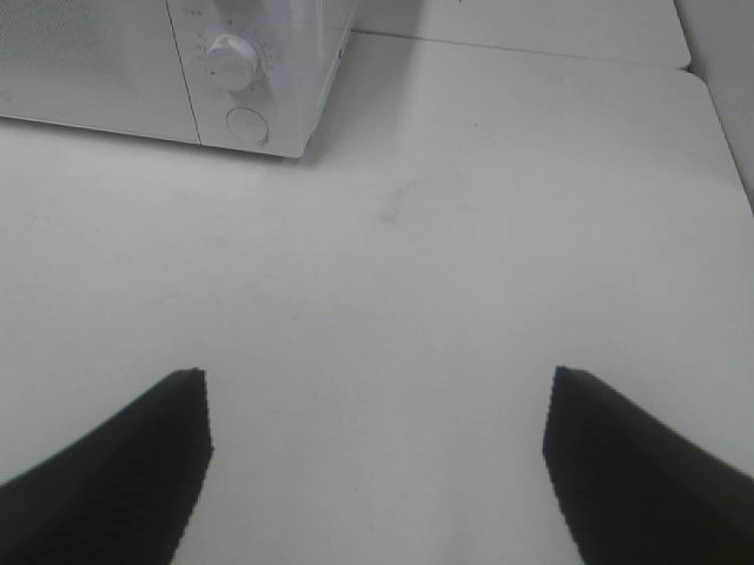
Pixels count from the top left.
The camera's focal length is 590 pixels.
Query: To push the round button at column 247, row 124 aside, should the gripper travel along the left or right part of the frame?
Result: left
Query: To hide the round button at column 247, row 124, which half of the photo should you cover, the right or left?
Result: left
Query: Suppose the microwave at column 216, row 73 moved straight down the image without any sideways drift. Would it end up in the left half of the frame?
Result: yes
